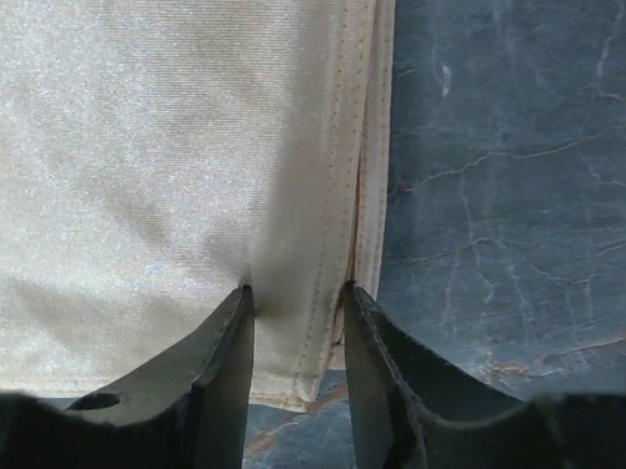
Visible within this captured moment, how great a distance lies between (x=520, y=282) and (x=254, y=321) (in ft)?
0.25

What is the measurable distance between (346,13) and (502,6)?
0.04m

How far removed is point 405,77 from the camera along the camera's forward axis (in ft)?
0.42

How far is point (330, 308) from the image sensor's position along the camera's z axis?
0.498ft

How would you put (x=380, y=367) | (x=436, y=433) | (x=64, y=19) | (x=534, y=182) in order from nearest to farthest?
(x=436, y=433), (x=380, y=367), (x=64, y=19), (x=534, y=182)

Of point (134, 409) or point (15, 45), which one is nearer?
point (134, 409)

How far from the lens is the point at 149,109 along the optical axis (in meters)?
0.13

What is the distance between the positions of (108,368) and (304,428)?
66 mm

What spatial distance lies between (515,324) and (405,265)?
41mm

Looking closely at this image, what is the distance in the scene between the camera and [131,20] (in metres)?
0.12

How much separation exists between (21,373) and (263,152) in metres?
0.10

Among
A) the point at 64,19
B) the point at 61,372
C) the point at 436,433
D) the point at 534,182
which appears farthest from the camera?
the point at 61,372

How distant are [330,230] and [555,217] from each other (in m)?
0.06

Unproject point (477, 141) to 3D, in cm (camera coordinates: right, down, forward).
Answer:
(4.1, -2.3, 13.5)

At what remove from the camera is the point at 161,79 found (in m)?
0.12

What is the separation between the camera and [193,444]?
0.07 m

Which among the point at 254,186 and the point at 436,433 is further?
the point at 254,186

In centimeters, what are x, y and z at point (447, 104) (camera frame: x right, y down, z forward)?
(3.2, -3.1, 13.0)

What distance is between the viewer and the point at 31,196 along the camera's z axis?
13.7 centimetres

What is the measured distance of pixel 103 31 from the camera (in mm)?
119

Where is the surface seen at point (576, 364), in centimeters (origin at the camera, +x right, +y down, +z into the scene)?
(8.3, 4.1, 17.0)

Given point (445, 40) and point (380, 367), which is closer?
point (380, 367)

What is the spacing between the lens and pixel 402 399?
0.07 meters
